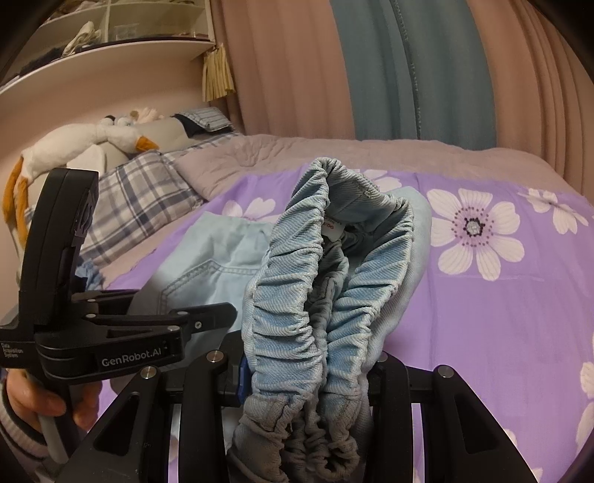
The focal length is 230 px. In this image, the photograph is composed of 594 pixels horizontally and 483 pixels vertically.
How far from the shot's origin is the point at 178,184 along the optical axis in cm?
78.5

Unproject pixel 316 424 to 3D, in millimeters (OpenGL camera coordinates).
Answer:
(7, -63, -69)

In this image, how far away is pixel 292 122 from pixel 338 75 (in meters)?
0.416

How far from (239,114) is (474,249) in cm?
158.3

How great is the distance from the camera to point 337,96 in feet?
3.424

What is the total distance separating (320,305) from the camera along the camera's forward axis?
3.55 inches

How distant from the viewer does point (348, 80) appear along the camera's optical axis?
958mm

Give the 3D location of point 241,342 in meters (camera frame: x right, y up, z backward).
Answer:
(-0.024, -0.038, -0.094)

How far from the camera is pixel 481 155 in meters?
0.647

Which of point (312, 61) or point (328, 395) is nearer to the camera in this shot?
point (328, 395)

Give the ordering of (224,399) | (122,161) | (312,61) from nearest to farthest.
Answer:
1. (224,399)
2. (122,161)
3. (312,61)

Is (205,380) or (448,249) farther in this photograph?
(448,249)

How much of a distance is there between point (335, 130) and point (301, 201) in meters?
1.320

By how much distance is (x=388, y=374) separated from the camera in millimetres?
74

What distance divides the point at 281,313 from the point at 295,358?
0.017 m

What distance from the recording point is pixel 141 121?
882 mm

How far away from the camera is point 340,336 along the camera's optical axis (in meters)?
0.083

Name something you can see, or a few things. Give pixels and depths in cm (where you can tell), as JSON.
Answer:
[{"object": "plush goose", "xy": [74, 145]}, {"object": "bunched elastic waistband", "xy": [293, 308], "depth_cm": 7.3}]
